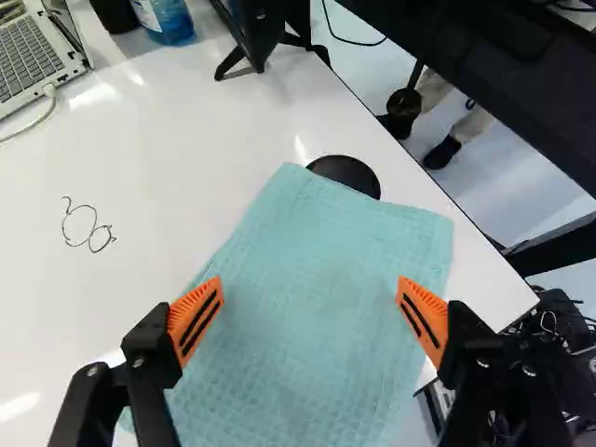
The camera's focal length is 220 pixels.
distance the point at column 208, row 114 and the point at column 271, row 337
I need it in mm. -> approximately 280 millimeters
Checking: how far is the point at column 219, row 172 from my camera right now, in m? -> approximately 0.250 meters
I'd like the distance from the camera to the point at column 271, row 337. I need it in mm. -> approximately 174 millimeters
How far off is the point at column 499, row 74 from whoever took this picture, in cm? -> approximately 25.4 centimeters
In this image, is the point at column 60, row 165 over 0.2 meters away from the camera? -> yes
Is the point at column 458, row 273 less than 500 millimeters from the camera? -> yes
